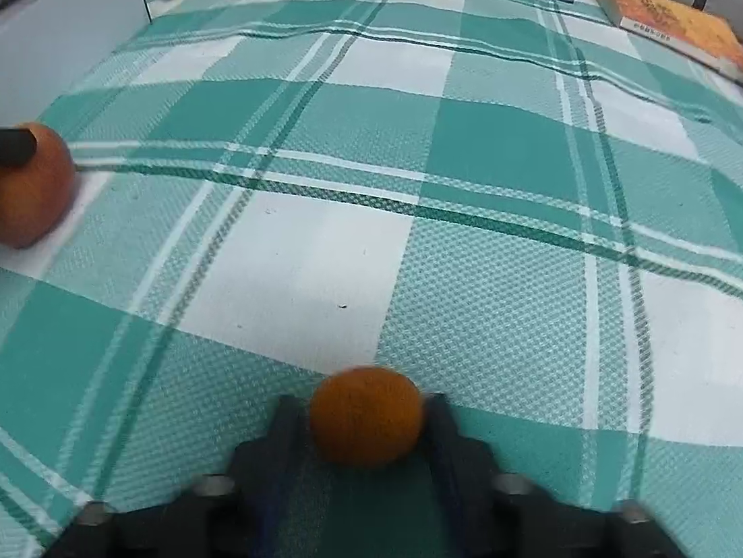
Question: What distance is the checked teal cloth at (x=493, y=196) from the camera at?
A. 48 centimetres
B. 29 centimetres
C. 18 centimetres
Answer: C

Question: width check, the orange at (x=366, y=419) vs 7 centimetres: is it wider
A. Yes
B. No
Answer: B

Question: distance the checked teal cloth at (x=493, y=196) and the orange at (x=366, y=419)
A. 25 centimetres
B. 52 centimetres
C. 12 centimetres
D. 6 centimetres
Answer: C

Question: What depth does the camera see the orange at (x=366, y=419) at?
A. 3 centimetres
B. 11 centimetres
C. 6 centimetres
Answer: B

